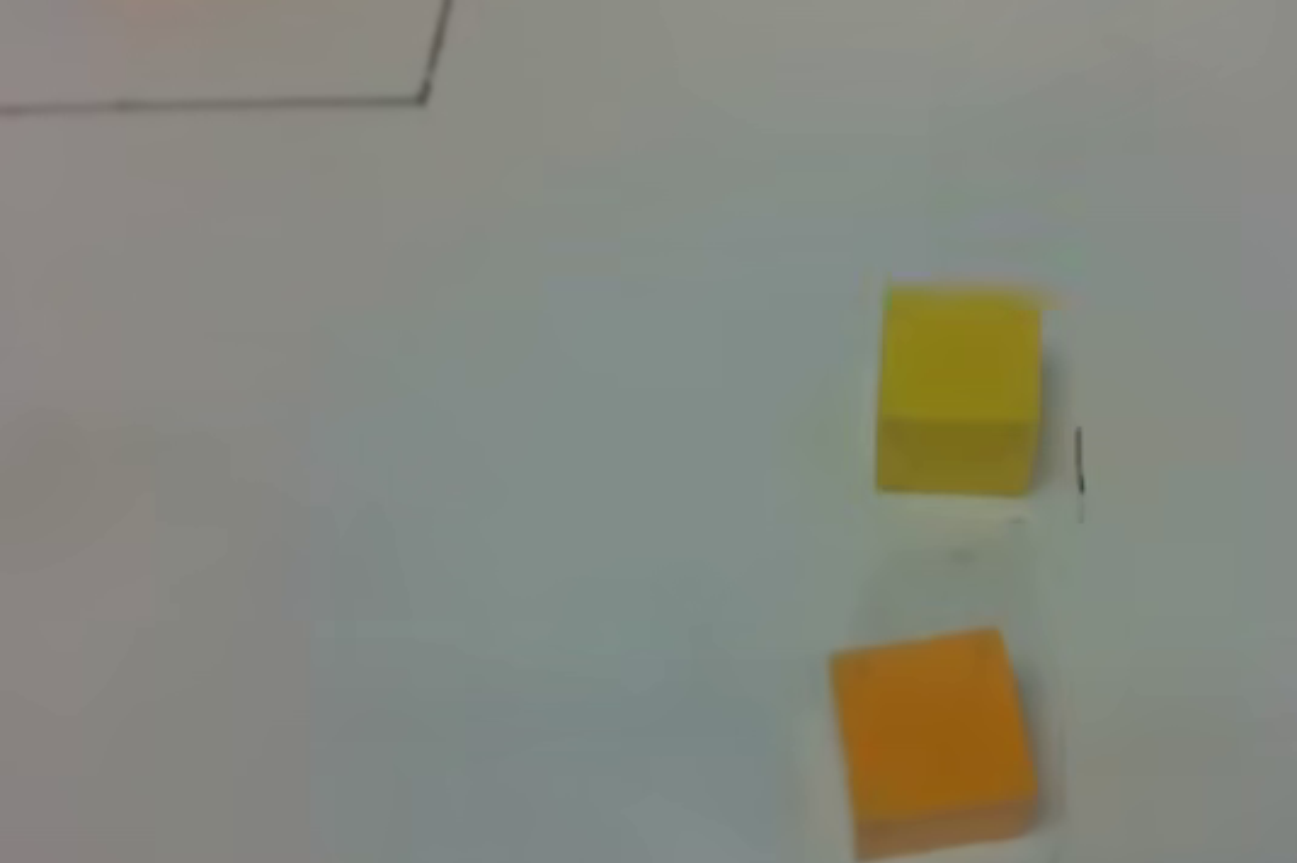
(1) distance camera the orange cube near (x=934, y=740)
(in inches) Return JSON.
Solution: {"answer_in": 12.8}
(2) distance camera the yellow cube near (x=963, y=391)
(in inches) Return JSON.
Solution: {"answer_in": 14.4}
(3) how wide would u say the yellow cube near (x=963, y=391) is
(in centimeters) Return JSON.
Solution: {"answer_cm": 4.0}
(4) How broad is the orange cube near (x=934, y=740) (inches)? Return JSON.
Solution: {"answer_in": 1.6}
